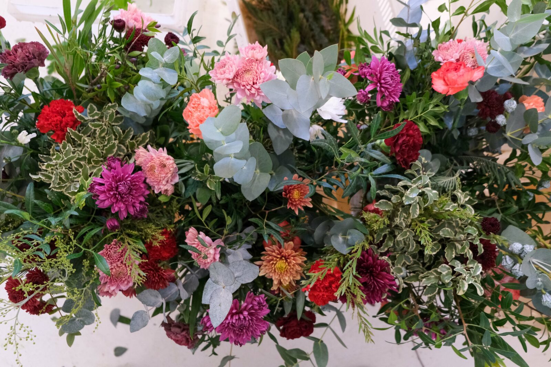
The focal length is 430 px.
* **the orange chrysanthemum near (282,265) est. width (metres):** 0.062
* **length of the salmon pink carnation near (454,77) (metres):** 0.061
* **the salmon pink carnation near (454,77) observed depth (metres):** 0.494
* **range to the orange chrysanthemum near (282,265) (metres):** 0.525
* **the red carnation near (405,144) camera depth (metres):** 0.503
* **distance between the dark red carnation near (58,118) and the orange chrysanthemum near (282,265) (metres):** 0.314
* **the red carnation near (405,144) width, estimated (metres):** 0.053
